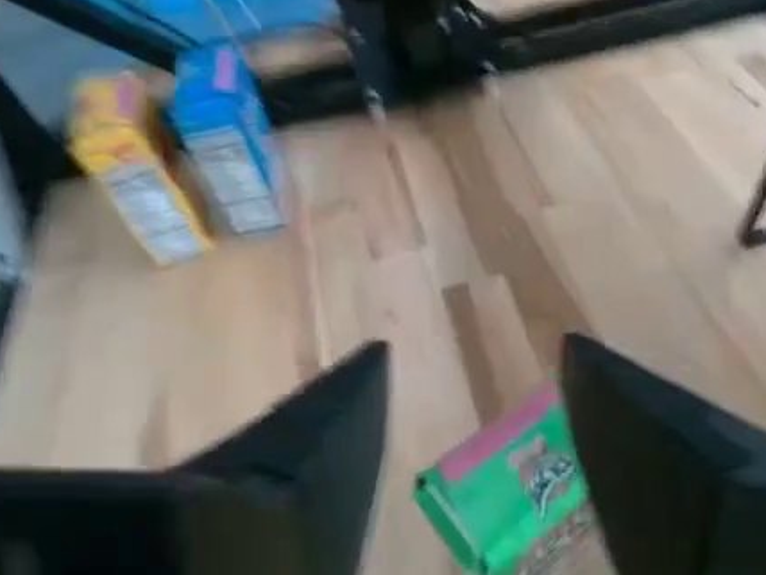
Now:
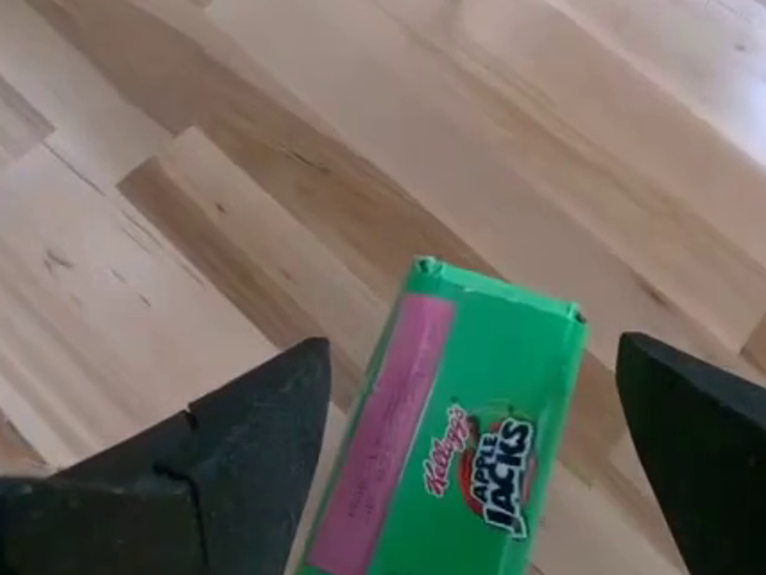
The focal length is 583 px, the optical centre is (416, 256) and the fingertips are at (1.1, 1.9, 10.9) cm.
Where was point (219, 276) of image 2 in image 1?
[469, 368]
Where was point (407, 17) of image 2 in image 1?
[684, 265]
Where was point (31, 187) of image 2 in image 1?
[399, 272]
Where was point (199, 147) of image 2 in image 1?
[498, 288]
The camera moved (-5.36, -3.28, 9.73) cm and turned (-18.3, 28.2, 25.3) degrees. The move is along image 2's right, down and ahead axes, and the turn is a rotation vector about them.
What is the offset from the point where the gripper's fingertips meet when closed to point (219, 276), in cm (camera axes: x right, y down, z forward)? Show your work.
Match in image 1: (469, 368)
Lens distortion: small
Corrected for the turn = (469, 368) rotated by (18.3, -28.2, -25.3) degrees = (181, 215)
Shift in y = 215 - 276 = -61 px
Pixels from centre = 215 - 256 = -41 px
Depth = (focal length * move down - pixels from centre * move ahead) / shift = (583 * (-3.28) - (-41) * 9.73) / (-61) = (-1912.24 - (-398.93)) / (-61) = -1513.31 / (-61) = 24.8 cm
Right of the camera = (x - centre x) * depth / focal length = (219 - 416) * 24.8 / 583 = -8.4 cm
Down from the camera = (y - centre y) * depth / focal length = (276 - 256) * 24.8 / 583 = 0.9 cm
Offset = (right, down, depth) - fingertips = (-8.4, 0.9, 24.8) - (1.1, 1.9, 10.9) = (-9.5, -1.0, 13.9) cm
If I closed now, would that point be between the fingertips? no
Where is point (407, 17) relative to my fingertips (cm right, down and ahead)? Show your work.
Match in image 1: (684, 265)
Lens distortion: small
Corrected for the turn = (684, 265) rotated by (18.3, -28.2, -25.3) degrees = (331, 30)
Shift in x = 331 - 407 = -76 px
Pixels from centre = 331 - 416 = -85 px
Depth = (focal length * move right - pixels from centre * move ahead) / shift = (583 * (-5.36) - (-85) * 9.73) / (-76) = (-3124.88 - (-827.05)) / (-76) = -2297.83 / (-76) = 30.2 cm
Right of the camera = (x - centre x) * depth / focal length = (407 - 416) * 30.2 / 583 = -0.5 cm
Down from the camera = (y - centre y) * depth / focal length = (17 - 256) * 30.2 / 583 = -12.4 cm
Offset = (right, down, depth) - fingertips = (-0.5, -12.4, 30.2) - (1.1, 1.9, 10.9) = (-1.6, -14.3, 19.3) cm
If I closed now, would that point be between the fingertips? no
